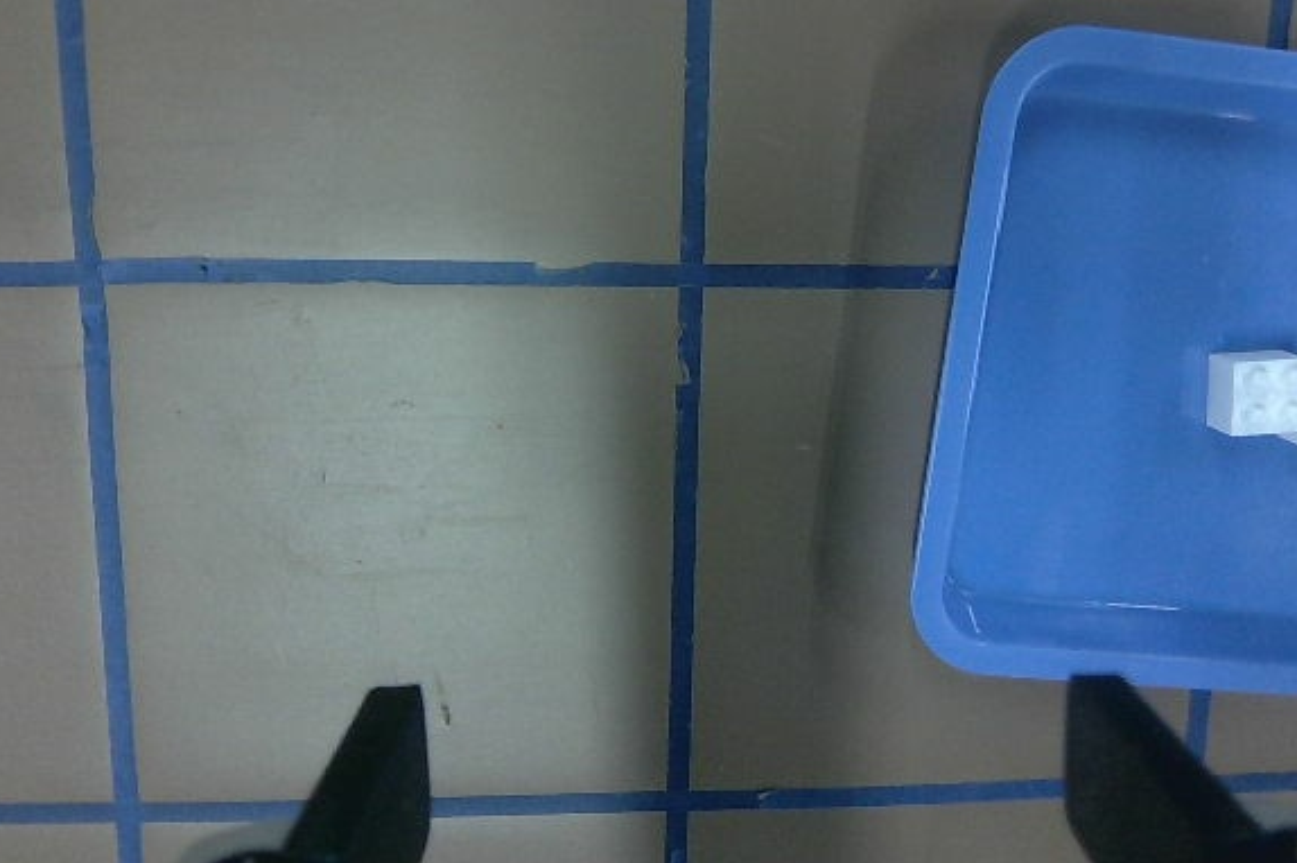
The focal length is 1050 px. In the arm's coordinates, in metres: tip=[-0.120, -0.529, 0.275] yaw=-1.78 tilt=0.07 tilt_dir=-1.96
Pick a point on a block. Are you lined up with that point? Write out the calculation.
Block: at (1255, 389)
Where the gripper would land: (643, 381)
Error right in the image ~ 0.252 m
Error up in the image ~ -0.008 m
Image right, in the arm's axes = (cos(yaw), sin(yaw)) = (cos(-1.78), sin(-1.78)) = (-0.208, -0.978)
Image up, in the arm's axes = (-sin(yaw), cos(yaw)) = (0.978, -0.208)
Move = error right * image right + error up * image up = 0.252 * (-0.208, -0.978) + (-0.008) * (0.978, -0.208) = (-0.060, -0.245) m
Target = tip + move = (-0.120, -0.529) + (-0.060, -0.245) = (-0.180, -0.774) m
Distance to move = sqrt((-0.060)**2 + (-0.245)**2) = 0.252 m
Lined up (within 0.02 m)? 0.252 >= 0.02, so no
